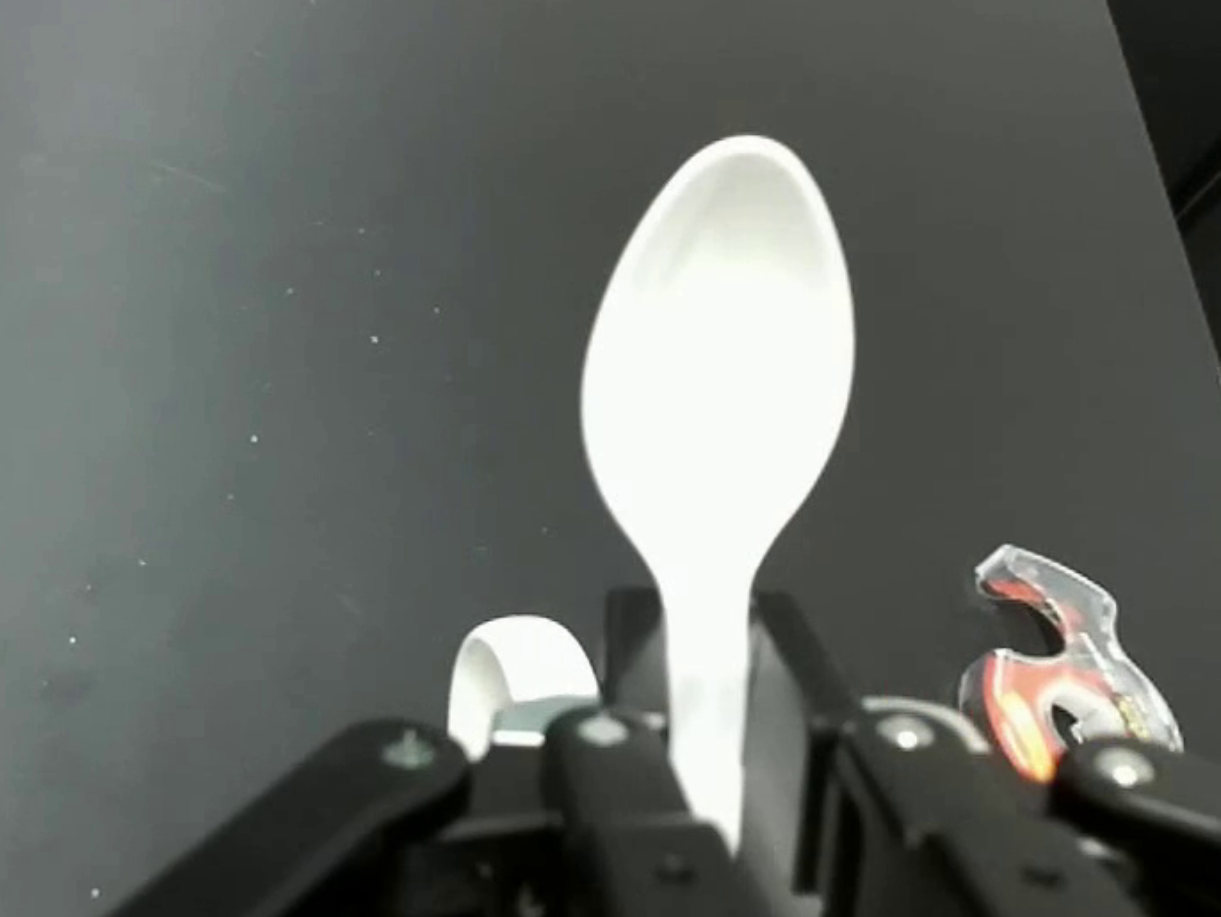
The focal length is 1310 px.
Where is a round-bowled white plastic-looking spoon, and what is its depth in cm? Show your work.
Pixel: (718, 374)
Endpoints: (587, 452), (797, 505)
Apparent size = sqrt((797 - 587)^2 + (505 - 452)^2) = 217 px
Physical size ≈ 3.1 cm
Depth = focal length * physical size / apparent size = 1310 * 3.1 / 217 = 18.7 cm
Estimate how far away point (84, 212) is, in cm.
40.3
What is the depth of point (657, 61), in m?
0.520
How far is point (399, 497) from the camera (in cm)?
38.3
